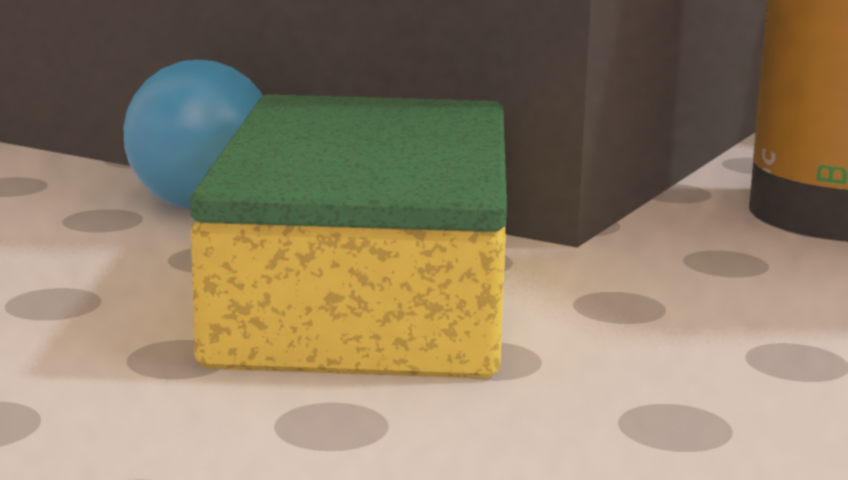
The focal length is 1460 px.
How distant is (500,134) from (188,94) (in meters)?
0.096

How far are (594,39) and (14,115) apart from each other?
0.210 m

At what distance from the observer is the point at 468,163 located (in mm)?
327

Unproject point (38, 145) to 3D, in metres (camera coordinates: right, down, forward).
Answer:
(-0.128, -0.031, 0.486)

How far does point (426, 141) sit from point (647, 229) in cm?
9.5

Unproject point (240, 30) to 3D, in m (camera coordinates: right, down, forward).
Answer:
(-0.054, -0.062, 0.433)

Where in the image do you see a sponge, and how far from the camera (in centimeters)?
[354, 239], 29.9 centimeters

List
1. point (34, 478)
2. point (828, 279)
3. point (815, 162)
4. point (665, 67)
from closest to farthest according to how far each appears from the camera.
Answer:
1. point (34, 478)
2. point (828, 279)
3. point (815, 162)
4. point (665, 67)

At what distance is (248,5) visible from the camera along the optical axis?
1.408 ft

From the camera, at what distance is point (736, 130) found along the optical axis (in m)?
0.509

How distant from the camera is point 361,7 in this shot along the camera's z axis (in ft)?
1.346

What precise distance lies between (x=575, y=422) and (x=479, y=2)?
0.471 ft

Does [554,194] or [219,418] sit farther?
[554,194]

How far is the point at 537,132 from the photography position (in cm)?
39.3

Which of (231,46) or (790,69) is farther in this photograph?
(231,46)

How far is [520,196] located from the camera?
0.401m

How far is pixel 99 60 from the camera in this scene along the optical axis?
0.463m

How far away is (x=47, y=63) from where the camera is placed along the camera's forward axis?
1.556 feet
